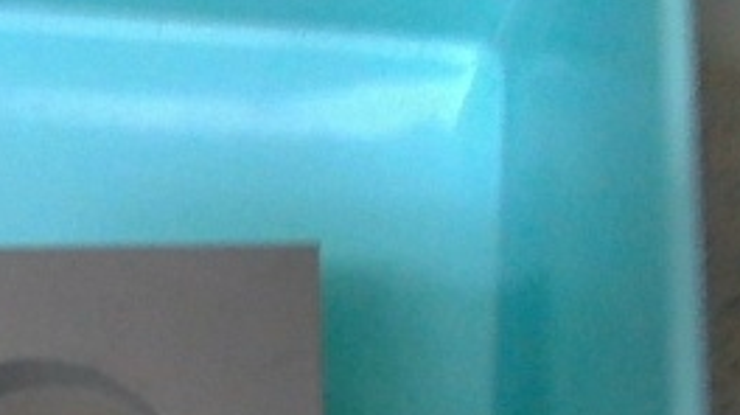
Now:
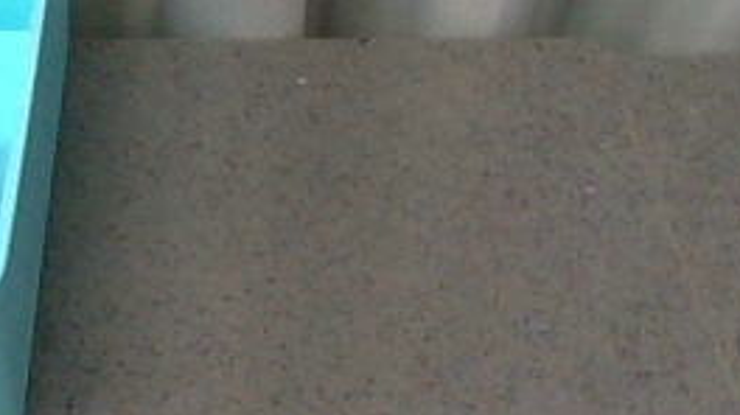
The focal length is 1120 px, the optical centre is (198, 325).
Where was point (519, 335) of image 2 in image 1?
out of view
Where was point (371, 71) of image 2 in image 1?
out of view
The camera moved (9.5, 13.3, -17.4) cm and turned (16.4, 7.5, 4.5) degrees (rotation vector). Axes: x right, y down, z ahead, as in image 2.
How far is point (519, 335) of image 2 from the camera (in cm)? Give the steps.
Same point in image 1: out of view, so can't triangulate
Estimated depth ≈ 38.2 cm
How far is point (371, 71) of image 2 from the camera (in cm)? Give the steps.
Same point in image 1: out of view, so can't triangulate
Estimated depth ≈ 47.1 cm
